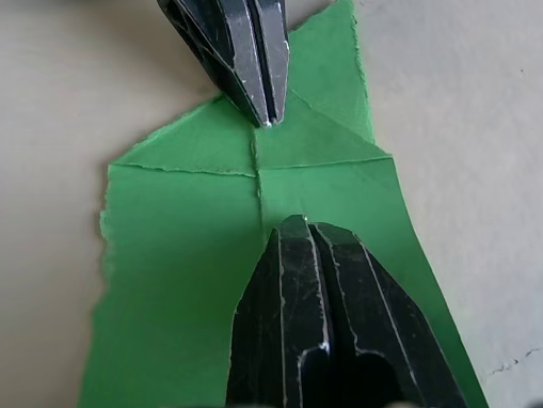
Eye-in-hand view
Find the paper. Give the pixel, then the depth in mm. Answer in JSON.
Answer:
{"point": [176, 248], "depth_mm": 101}
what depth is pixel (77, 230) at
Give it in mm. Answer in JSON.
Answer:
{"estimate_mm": 96}
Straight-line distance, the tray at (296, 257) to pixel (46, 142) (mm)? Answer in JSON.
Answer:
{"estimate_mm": null}
